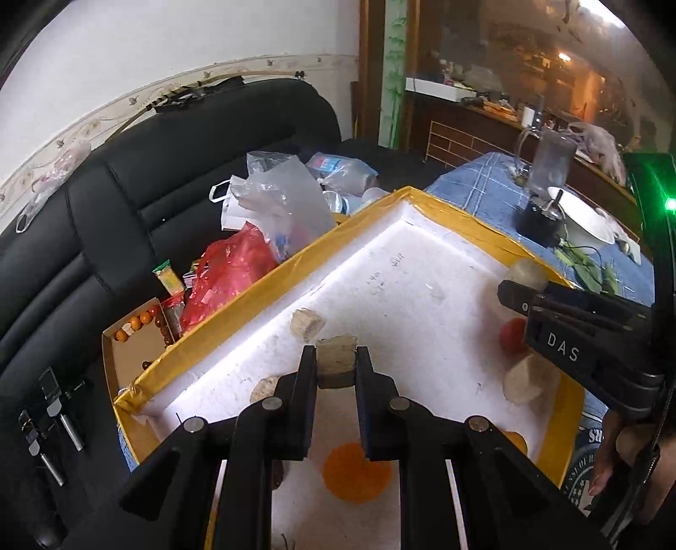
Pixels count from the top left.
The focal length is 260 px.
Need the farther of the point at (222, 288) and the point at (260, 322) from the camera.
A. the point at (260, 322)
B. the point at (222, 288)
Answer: B.
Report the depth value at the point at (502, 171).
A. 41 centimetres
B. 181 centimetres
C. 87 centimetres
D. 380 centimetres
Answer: A.
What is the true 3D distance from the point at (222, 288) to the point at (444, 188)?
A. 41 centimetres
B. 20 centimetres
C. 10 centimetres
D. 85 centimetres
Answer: A.
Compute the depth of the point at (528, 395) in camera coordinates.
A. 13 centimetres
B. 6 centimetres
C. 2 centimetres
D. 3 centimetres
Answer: A.
